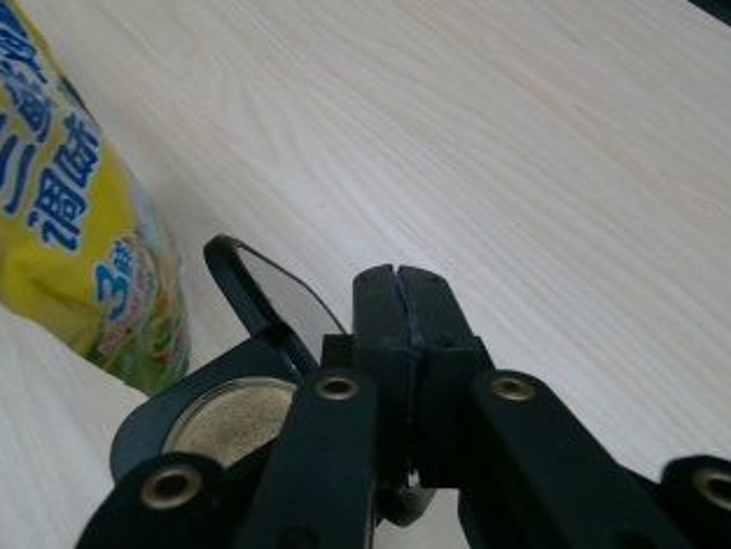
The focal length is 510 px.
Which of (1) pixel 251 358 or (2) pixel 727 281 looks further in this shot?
(2) pixel 727 281

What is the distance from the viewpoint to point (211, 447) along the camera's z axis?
0.158m

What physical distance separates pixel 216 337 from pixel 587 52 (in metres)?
0.329

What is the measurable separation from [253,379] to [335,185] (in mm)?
164

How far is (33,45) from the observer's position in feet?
0.500

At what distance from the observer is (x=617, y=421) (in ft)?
0.831

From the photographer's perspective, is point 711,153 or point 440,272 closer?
point 440,272

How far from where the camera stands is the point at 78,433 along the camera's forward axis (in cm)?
23.1

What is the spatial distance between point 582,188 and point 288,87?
200 millimetres

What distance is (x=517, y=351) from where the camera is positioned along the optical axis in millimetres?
266

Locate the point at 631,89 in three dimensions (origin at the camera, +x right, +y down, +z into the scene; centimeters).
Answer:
(18.7, -13.0, 36.0)

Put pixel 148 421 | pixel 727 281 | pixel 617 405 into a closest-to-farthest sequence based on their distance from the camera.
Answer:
pixel 148 421 → pixel 617 405 → pixel 727 281

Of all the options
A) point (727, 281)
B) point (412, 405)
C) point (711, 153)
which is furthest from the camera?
point (711, 153)

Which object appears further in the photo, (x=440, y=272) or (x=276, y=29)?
(x=276, y=29)

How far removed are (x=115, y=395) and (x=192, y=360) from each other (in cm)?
3.9

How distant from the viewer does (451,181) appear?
312 mm

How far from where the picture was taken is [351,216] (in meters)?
0.296

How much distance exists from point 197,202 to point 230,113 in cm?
7.0

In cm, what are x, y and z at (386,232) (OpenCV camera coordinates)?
(1.2, -2.4, 29.2)

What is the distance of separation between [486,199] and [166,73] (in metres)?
0.226

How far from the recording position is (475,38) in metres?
0.372

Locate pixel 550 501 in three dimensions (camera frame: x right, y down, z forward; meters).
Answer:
(0.019, 0.024, 0.053)

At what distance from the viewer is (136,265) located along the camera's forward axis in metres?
0.183
